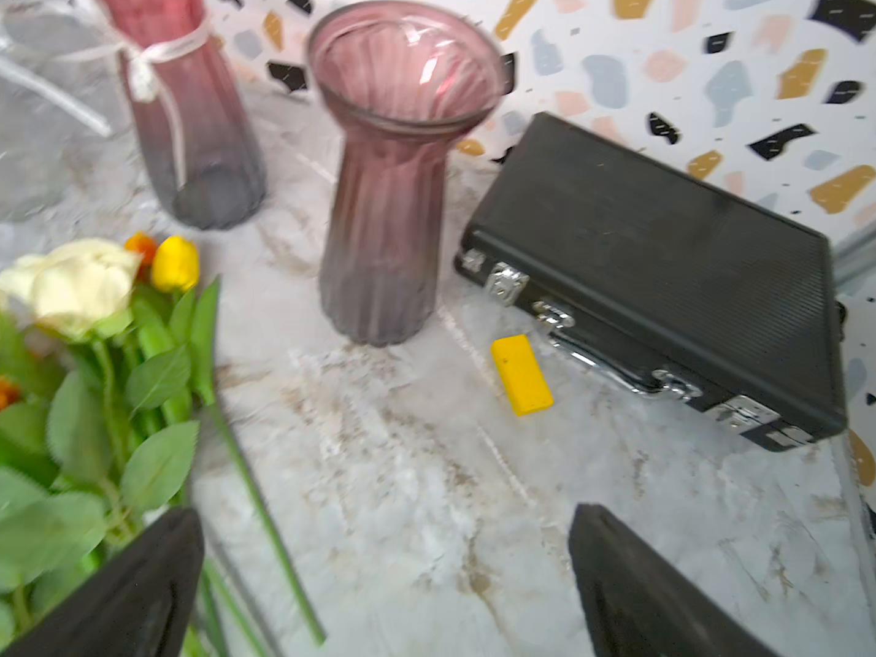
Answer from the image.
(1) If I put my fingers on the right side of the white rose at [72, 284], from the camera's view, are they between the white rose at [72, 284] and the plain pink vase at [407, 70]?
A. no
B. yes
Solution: B. yes
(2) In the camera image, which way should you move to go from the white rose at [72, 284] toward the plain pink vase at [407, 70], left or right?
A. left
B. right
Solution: B. right
